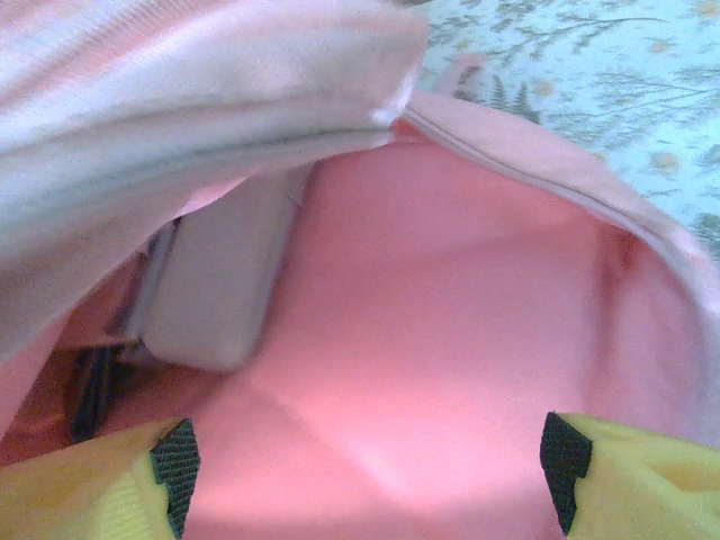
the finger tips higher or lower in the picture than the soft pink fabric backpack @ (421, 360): lower
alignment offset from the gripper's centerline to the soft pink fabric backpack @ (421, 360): right 2.9 cm, then down 6.5 cm
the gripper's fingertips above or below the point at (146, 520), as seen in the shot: above
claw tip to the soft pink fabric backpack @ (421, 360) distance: 13.4 cm
